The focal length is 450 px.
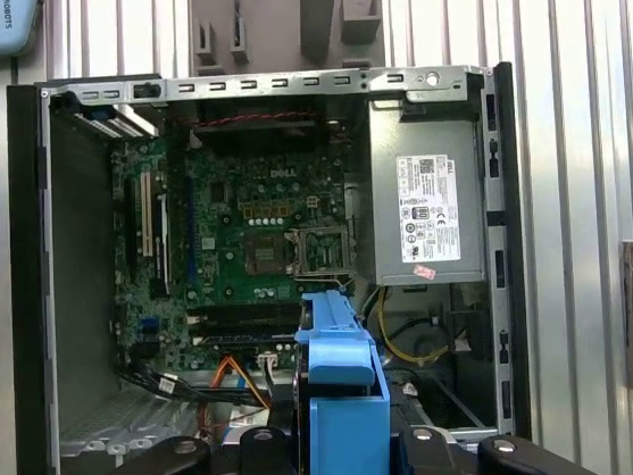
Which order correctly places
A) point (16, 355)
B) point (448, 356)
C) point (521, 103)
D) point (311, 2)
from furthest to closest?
point (521, 103)
point (448, 356)
point (311, 2)
point (16, 355)

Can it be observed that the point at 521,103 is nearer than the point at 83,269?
No

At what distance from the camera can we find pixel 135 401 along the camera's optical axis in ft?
1.42

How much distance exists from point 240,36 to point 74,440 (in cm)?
39.8

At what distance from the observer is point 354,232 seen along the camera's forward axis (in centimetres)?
46.0

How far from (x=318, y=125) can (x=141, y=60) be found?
0.876ft

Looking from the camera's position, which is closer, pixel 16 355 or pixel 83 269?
pixel 16 355

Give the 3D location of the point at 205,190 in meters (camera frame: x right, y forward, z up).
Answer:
(-0.116, 0.467, 0.049)

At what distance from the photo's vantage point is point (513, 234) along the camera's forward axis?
1.042 feet

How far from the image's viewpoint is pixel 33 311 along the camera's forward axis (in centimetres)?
30.9

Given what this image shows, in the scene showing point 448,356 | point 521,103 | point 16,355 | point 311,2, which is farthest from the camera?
point 521,103

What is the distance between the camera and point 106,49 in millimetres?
488

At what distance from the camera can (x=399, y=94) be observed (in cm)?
32.4

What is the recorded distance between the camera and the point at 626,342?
493 mm

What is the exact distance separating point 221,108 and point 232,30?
7.25 inches

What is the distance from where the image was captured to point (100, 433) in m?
0.35

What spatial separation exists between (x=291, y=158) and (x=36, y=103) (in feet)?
0.77

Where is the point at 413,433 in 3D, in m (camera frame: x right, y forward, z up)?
(0.025, 0.116, -0.050)

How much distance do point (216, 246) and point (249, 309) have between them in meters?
0.07

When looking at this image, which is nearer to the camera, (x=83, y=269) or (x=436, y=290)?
(x=83, y=269)

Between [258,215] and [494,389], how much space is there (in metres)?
0.27

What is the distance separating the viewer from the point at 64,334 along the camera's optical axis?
34.1 cm

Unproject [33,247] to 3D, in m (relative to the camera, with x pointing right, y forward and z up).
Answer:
(-0.199, 0.309, -0.007)
